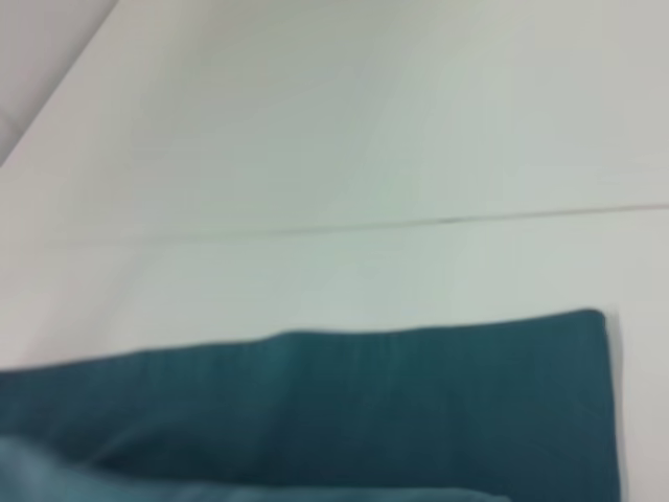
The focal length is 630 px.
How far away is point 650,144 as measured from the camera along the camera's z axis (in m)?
0.405

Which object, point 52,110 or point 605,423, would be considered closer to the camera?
point 605,423

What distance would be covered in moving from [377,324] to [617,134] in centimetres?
20.2

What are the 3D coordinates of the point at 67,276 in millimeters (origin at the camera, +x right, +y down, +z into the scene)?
(-273, 24, 637)

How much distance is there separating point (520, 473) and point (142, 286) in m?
0.373

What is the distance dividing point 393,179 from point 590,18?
7.81 inches

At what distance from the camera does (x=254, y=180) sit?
0.580m

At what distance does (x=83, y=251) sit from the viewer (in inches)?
25.61

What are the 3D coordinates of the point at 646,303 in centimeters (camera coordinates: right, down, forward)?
(16.5, 2.8, 34.6)

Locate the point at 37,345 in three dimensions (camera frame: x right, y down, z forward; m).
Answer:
(-0.278, 0.085, 0.585)

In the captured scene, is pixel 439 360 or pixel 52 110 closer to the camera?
pixel 439 360

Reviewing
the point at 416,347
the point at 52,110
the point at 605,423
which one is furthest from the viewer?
the point at 52,110

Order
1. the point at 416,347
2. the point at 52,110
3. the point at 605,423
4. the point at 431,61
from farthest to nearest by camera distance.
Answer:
the point at 52,110 → the point at 431,61 → the point at 416,347 → the point at 605,423

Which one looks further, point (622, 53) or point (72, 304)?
point (72, 304)

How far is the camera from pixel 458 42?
1.839 feet

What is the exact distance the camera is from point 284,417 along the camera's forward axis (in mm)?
391

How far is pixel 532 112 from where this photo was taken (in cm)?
46.9

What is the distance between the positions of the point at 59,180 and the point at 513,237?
585mm

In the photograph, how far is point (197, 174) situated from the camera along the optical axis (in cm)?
63.2

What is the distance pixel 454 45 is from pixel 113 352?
39.2 cm

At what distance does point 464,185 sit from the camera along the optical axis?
0.457m

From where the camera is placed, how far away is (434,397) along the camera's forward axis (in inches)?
13.98

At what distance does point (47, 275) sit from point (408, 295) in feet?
1.367
